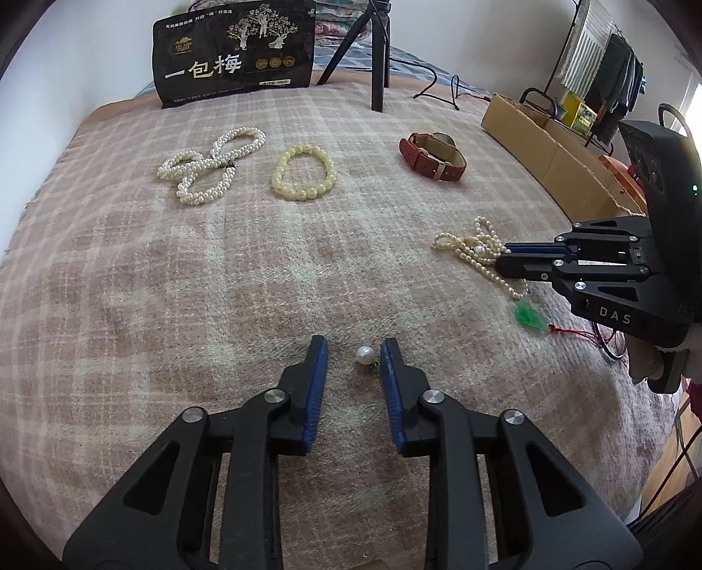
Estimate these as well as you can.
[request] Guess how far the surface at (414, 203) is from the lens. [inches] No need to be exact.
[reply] 8 inches
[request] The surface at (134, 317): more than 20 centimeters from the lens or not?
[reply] No
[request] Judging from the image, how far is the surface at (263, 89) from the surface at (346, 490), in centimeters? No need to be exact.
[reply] 44 centimeters
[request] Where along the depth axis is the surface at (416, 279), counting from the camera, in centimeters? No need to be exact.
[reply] 15 centimeters
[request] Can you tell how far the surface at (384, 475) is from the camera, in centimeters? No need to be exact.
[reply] 9 centimeters
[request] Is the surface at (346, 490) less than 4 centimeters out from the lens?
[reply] No
